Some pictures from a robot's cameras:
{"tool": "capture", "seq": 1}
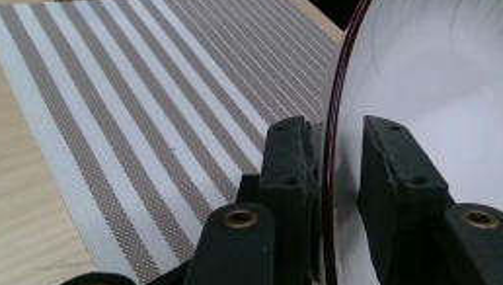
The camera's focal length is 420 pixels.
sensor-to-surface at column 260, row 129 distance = 327 millimeters.
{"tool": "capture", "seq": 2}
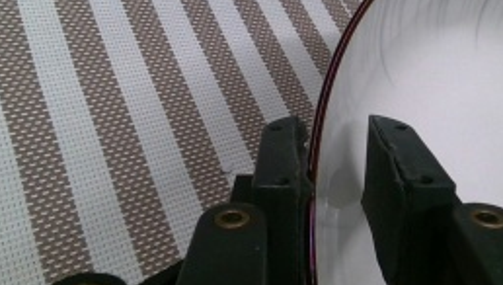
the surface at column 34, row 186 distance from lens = 128 millimeters.
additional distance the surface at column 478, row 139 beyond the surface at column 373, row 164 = 60 millimeters.
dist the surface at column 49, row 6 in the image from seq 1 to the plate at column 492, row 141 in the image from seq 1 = 349 millimeters.
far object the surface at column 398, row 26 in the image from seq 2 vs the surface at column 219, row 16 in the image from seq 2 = The surface at column 219, row 16 in the image from seq 2.
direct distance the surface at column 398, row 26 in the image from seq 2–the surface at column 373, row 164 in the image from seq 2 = 55 millimeters.
